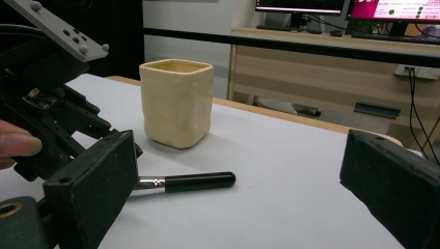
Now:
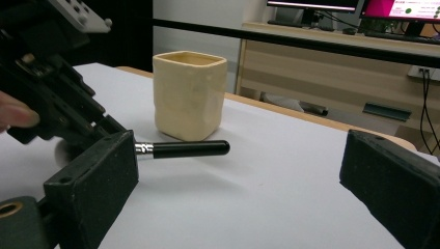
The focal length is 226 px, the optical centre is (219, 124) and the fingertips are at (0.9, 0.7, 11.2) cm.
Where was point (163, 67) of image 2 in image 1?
[149, 76]
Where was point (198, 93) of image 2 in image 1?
[185, 100]
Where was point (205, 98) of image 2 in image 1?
[193, 104]
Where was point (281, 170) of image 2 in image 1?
[273, 172]
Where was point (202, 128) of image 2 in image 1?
[191, 134]
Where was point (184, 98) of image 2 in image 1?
[171, 105]
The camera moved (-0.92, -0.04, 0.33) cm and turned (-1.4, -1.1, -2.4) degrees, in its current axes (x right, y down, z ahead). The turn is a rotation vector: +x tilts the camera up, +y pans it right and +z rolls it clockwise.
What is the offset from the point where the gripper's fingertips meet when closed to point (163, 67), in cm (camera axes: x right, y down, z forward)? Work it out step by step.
Same point in image 1: (149, 76)
Lens distortion: small
Corrected for the turn = (149, 76) rotated by (1.4, 1.1, 2.4) degrees = (156, 68)
Shift in x = 156 - 163 = -7 px, too small to triangulate
Depth ≈ 27.9 cm
Right of the camera = (x - centre x) * depth / focal length = (163 - 219) * 27.9 / 226 = -6.9 cm
Down from the camera = (y - centre y) * depth / focal length = (67 - 124) * 27.9 / 226 = -7.0 cm
From the fingertips = (right, down, depth) - fingertips = (-6.9, -7.0, 27.9) - (0.9, 0.7, 11.2) = (-7.8, -7.7, 16.7) cm
Between the fingers? no
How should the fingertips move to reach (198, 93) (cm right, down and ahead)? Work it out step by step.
Same point in image 1: (185, 100)
Lens distortion: small
Corrected for the turn = (185, 100) rotated by (1.4, 1.1, 2.4) degrees = (190, 93)
Shift in x = 190 - 198 = -8 px, too small to triangulate
Depth ≈ 27.7 cm
Right of the camera = (x - centre x) * depth / focal length = (198 - 219) * 27.7 / 226 = -2.6 cm
Down from the camera = (y - centre y) * depth / focal length = (93 - 124) * 27.7 / 226 = -3.8 cm
From the fingertips = (right, down, depth) - fingertips = (-2.6, -3.8, 27.7) - (0.9, 0.7, 11.2) = (-3.5, -4.5, 16.5) cm
Between the fingers? no
